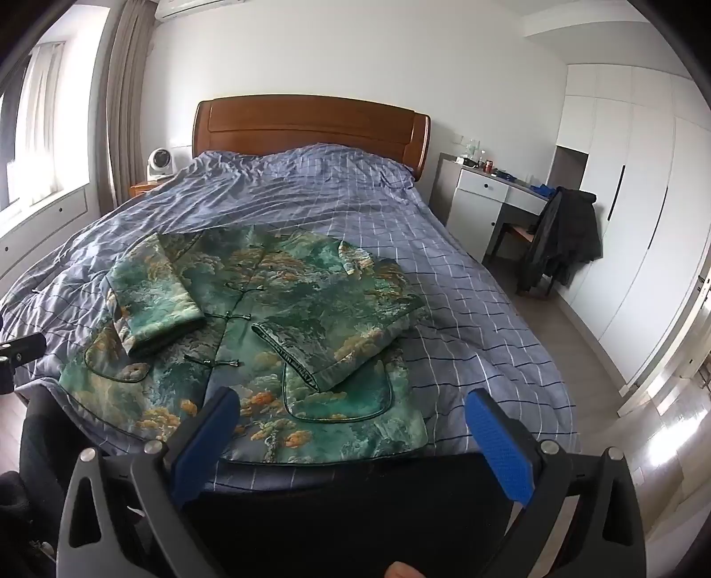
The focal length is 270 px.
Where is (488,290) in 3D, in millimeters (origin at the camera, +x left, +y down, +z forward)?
(-422, -50, 764)

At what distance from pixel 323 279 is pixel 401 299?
188mm

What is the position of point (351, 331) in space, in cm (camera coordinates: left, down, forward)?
(0.0, 3.9, 42.5)

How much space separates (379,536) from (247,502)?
0.147 metres

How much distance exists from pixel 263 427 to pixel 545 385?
0.541 m

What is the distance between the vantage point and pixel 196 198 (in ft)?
3.460

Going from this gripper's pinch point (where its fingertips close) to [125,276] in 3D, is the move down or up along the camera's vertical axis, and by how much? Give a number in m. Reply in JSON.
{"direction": "up", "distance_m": 0.098}

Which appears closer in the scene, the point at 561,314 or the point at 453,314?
the point at 453,314

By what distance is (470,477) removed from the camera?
282mm

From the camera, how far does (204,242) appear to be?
2.069 feet

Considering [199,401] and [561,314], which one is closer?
[199,401]

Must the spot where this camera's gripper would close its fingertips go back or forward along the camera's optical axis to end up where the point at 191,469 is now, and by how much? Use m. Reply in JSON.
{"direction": "back", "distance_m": 0.068}

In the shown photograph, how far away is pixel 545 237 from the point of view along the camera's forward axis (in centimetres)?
161.8

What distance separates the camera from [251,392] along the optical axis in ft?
1.095

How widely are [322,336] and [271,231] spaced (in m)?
0.516

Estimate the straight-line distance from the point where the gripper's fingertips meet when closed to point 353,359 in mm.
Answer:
257

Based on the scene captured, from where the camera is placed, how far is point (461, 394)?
409mm

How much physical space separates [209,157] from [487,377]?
2.091 meters

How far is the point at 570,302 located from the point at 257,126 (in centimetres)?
300.9

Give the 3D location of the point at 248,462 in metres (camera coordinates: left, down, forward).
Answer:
(0.122, 0.185, 0.270)

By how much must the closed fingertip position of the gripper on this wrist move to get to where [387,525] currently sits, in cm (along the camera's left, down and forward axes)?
(-3.9, 20.4, 9.8)

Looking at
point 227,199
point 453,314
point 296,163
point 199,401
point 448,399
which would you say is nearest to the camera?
point 199,401

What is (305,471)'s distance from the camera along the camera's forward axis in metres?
0.286

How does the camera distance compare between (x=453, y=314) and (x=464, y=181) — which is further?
(x=464, y=181)

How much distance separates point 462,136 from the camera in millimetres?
2031

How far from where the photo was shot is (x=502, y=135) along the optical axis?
1993mm

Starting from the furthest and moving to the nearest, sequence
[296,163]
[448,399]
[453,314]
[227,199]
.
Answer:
[296,163], [227,199], [453,314], [448,399]
